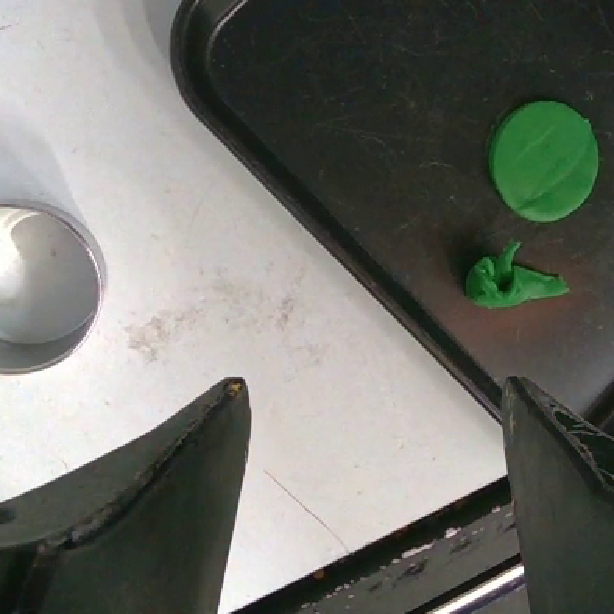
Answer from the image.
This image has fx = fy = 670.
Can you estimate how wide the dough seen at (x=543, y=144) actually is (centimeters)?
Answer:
6.2 cm
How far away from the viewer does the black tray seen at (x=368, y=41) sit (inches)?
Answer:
12.6 in
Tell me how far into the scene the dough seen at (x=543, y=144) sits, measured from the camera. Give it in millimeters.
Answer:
356 mm
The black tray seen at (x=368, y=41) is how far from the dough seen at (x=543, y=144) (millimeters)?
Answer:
107 mm
